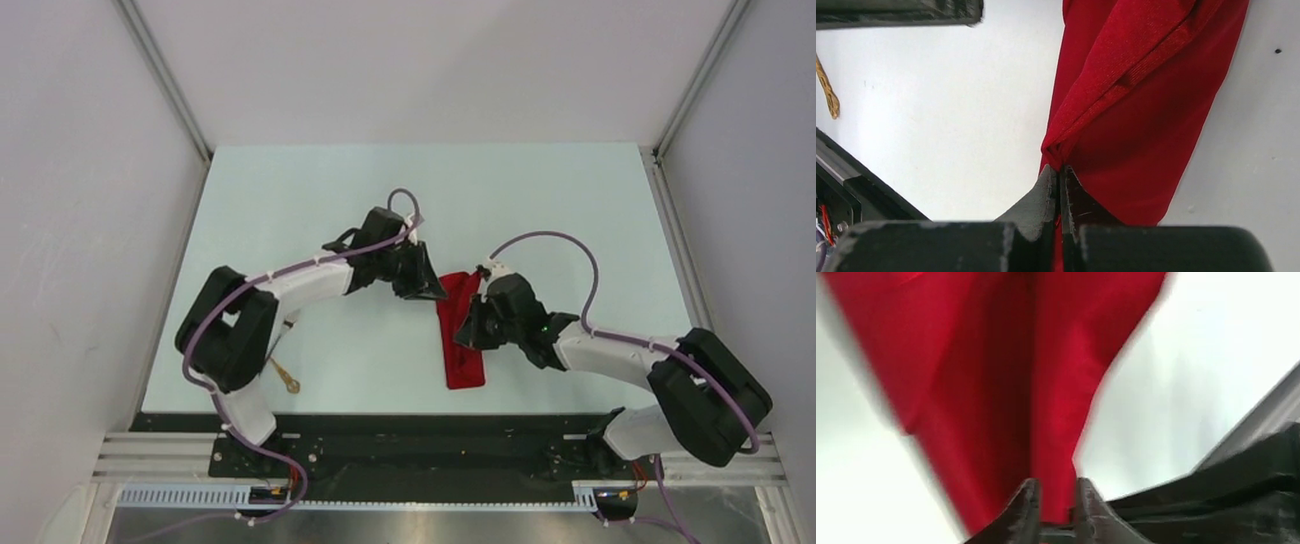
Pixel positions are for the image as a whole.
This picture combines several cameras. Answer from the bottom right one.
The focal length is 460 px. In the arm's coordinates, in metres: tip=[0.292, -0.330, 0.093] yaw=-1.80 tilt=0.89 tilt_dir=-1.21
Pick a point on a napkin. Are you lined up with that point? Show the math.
Napkin: pixel (999, 326)
Going straight down, the gripper lands at: (940, 421)
Gap right in the image ≈ 0.031 m
Gap up in the image ≈ 0.036 m
Image right, in the arm's axes = (cos(yaw), sin(yaw)) = (cos(-1.80), sin(-1.80)) = (-0.227, -0.974)
Image up, in the arm's axes = (-sin(yaw), cos(yaw)) = (0.974, -0.227)
Move = gap right × image right + gap up × image up = 0.031 × (-0.227, -0.974) + 0.036 × (0.974, -0.227) = (0.028, -0.038) m
New position = tip + move = (0.292, -0.330) + (0.028, -0.038) = (0.320, -0.368) m
Length of the move = √(0.028² + (-0.038)²) = 0.047 m
Lined up (within 0.02 m)? 0.047 ≥ 0.02, so no
